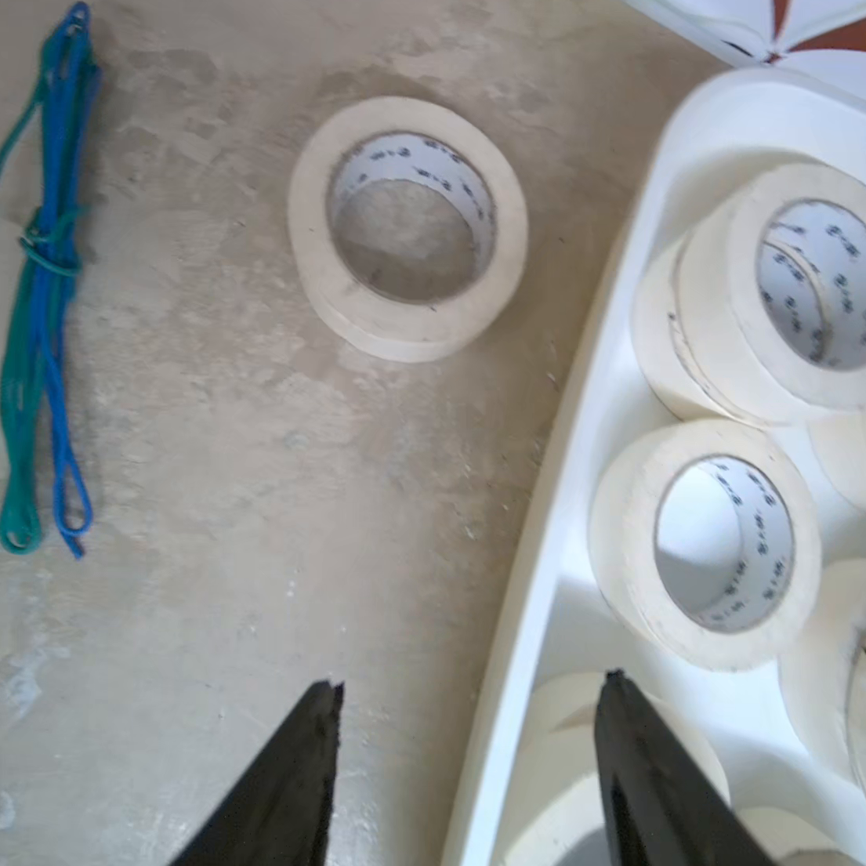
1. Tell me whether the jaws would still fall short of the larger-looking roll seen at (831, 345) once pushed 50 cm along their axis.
No
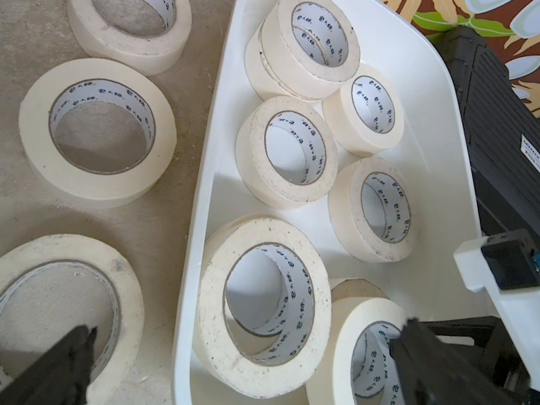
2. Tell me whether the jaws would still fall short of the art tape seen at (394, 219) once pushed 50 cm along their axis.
No
